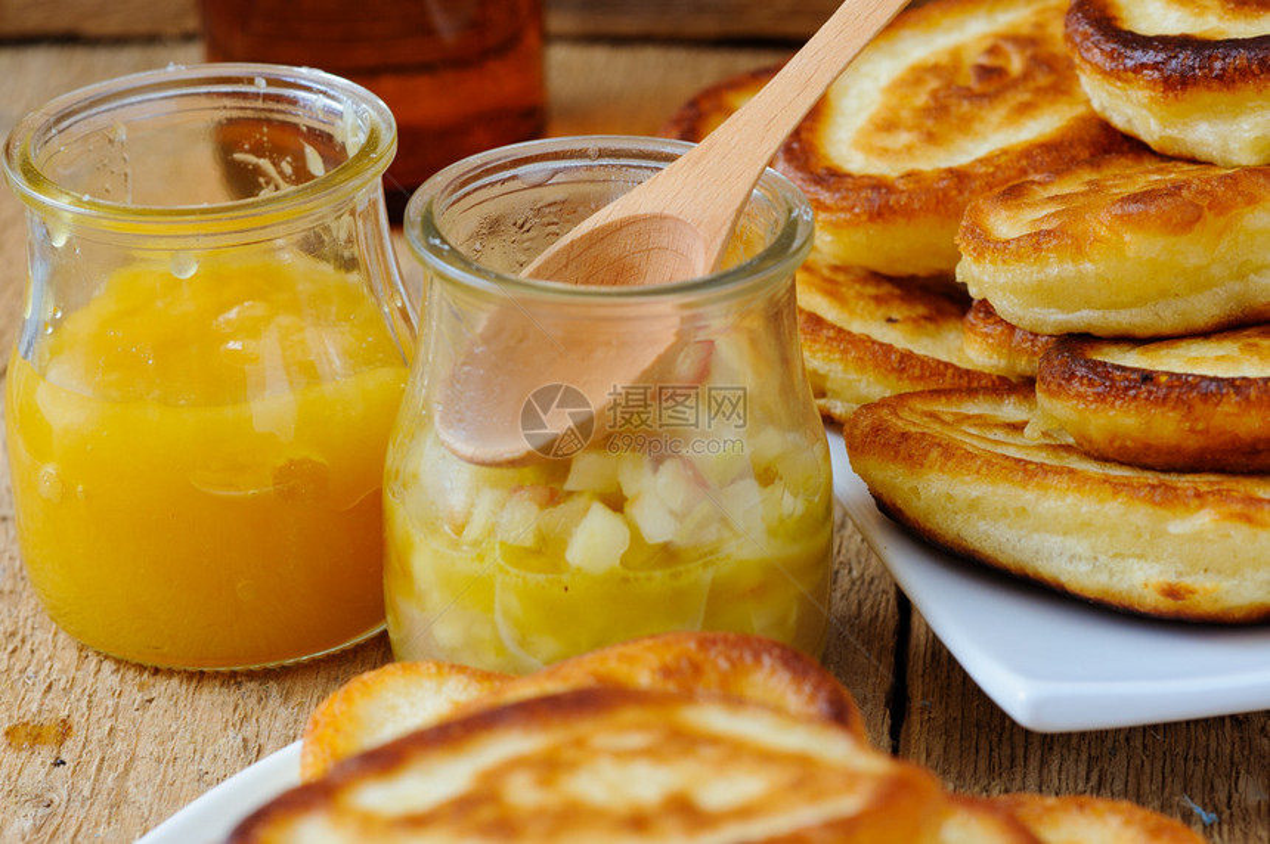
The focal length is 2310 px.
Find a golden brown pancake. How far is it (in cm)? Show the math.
Location: (615, 667)
Edge pixels: (313, 711), (827, 672)
Span in the image = sqrt((827 - 313)^2 + (711 - 672)^2) = 515 px
Real span: about 7.6 cm
Distance from the camera = focal length * real span / span in the image = 2310 * 7.6 / 515 = 34.1 cm
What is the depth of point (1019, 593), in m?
0.393
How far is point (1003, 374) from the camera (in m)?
0.430
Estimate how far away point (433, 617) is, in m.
0.390
